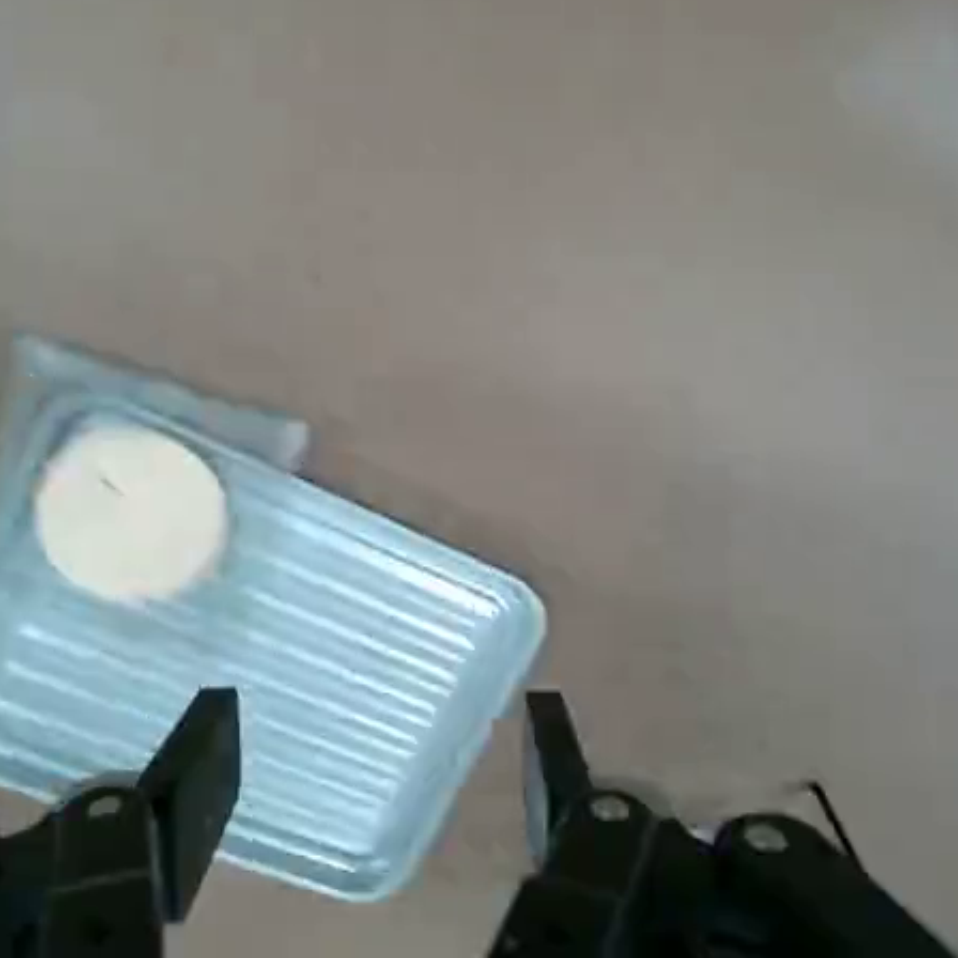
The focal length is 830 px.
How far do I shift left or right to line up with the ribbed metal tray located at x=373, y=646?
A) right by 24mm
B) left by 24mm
B) left by 24mm
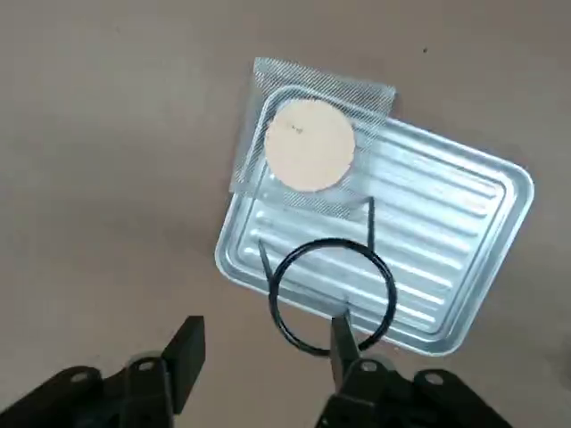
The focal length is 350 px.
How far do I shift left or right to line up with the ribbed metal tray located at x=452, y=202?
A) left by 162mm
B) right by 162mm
B) right by 162mm
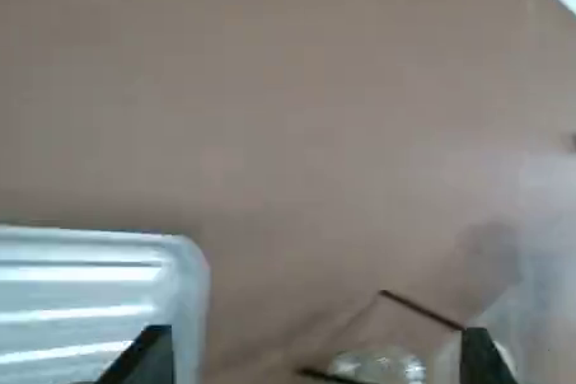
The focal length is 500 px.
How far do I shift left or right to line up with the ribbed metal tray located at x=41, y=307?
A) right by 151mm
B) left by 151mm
B) left by 151mm
